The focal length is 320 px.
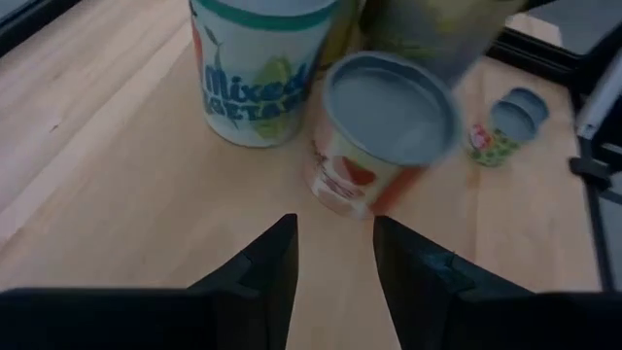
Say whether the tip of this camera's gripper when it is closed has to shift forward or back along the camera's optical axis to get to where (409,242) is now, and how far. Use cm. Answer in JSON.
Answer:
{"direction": "back", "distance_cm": 2.6}

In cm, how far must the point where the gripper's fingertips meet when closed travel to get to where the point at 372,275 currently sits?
6.0

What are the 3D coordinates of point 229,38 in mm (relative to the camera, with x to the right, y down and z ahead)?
(-32, -53, 120)

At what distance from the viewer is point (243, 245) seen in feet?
0.503

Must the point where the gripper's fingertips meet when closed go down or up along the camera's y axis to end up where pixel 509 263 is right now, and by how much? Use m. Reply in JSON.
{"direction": "down", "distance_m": 0.076}

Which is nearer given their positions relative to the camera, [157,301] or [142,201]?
[157,301]

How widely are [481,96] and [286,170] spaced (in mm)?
418

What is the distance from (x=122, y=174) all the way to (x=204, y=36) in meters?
0.083

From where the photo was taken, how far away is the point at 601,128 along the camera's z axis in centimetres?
47.2

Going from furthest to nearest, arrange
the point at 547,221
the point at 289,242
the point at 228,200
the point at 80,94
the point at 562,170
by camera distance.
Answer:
1. the point at 562,170
2. the point at 547,221
3. the point at 80,94
4. the point at 228,200
5. the point at 289,242

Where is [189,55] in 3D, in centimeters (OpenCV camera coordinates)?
(-8.1, -8.0, 20.4)

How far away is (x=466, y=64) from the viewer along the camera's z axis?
0.172m

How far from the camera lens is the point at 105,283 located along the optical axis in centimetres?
13.4

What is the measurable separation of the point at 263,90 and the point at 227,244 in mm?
74

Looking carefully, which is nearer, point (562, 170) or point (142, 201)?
point (142, 201)

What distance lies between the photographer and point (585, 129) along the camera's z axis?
0.471 m

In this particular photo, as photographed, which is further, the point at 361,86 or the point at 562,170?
the point at 562,170

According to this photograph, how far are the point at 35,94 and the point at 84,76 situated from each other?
0.050m

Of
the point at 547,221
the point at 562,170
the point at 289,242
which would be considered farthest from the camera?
the point at 562,170

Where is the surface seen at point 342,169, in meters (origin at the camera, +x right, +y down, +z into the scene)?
(0.013, -0.004, 0.142)

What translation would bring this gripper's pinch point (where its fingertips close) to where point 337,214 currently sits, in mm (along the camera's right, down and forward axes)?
(3, 1, 61)

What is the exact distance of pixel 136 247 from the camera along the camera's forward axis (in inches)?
5.64

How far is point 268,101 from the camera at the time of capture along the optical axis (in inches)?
5.82

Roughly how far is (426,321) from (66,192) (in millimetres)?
341

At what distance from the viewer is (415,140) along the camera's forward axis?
137mm

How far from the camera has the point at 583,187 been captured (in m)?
0.421

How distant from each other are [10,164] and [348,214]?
0.333 metres
